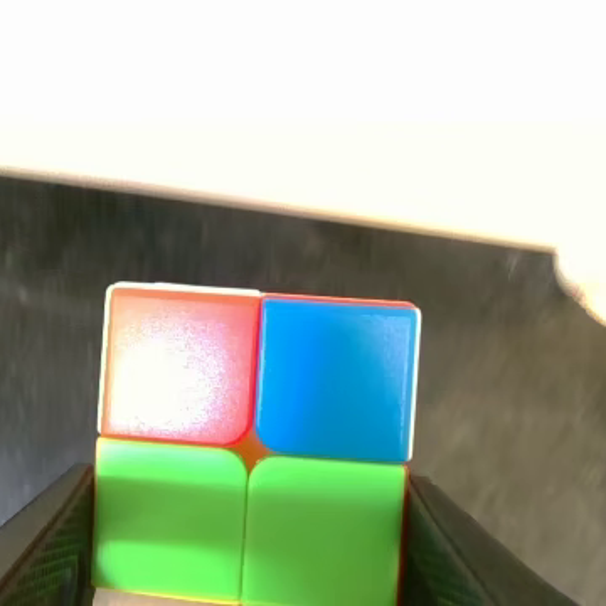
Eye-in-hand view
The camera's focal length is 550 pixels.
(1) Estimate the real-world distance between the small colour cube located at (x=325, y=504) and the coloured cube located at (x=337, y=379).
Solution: 2 centimetres
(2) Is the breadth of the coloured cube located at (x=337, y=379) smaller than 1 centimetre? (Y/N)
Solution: N
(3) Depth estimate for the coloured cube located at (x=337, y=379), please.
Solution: 8 centimetres
